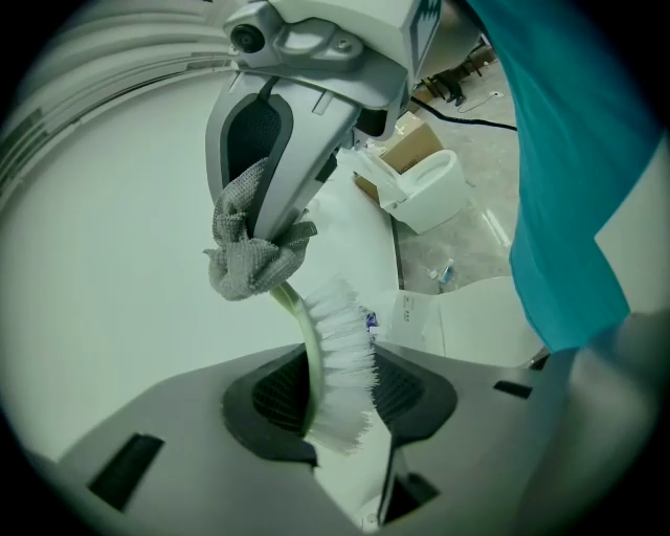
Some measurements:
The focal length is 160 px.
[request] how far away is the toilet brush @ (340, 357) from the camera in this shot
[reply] 0.089 meters.
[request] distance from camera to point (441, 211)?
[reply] 1.117 meters.
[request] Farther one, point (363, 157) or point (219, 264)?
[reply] Point (363, 157).
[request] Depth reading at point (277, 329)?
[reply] 0.566 meters.
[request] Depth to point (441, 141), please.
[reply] 1.477 meters.
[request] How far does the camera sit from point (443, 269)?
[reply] 1.081 meters.
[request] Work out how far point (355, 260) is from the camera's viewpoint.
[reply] 1.007 meters.
